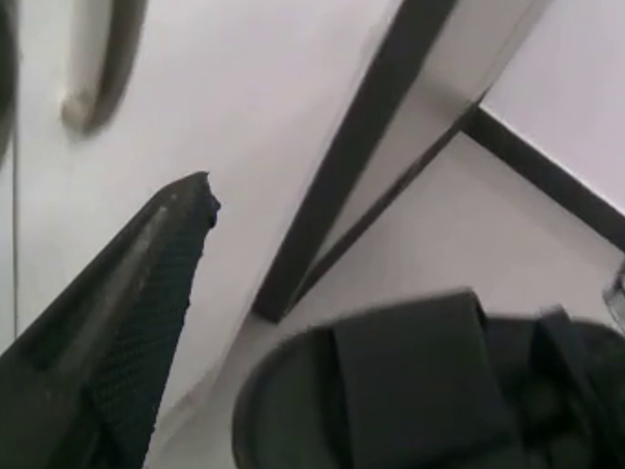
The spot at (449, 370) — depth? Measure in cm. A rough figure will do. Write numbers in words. twenty-nine centimetres
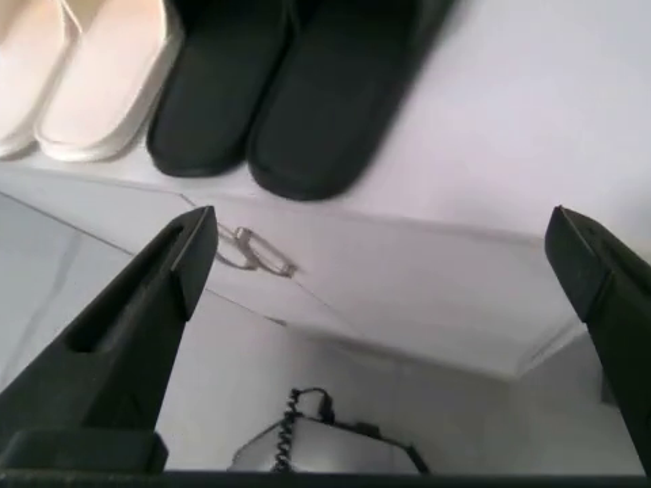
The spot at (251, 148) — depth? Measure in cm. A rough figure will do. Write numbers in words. thirty-five centimetres
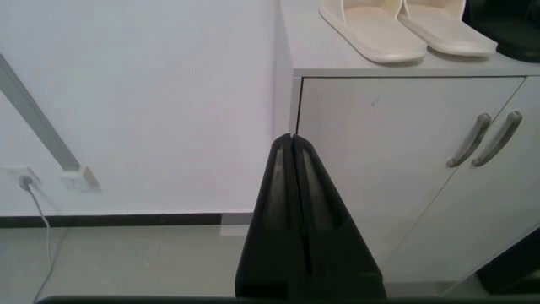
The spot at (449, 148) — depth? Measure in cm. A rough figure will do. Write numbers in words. thirty-four centimetres
